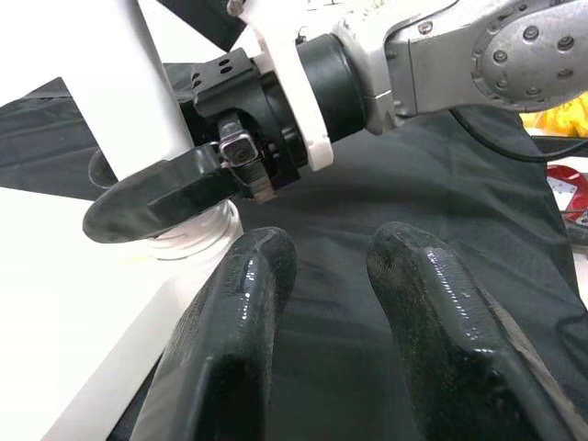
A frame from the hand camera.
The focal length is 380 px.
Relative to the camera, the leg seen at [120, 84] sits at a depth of 5.0 in.
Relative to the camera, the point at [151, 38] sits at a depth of 5.2 in.
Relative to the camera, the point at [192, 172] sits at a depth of 5.1 in.
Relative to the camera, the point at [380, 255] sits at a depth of 3.6 in.
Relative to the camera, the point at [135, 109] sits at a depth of 5.1 in.
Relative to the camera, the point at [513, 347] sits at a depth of 2.2 in.
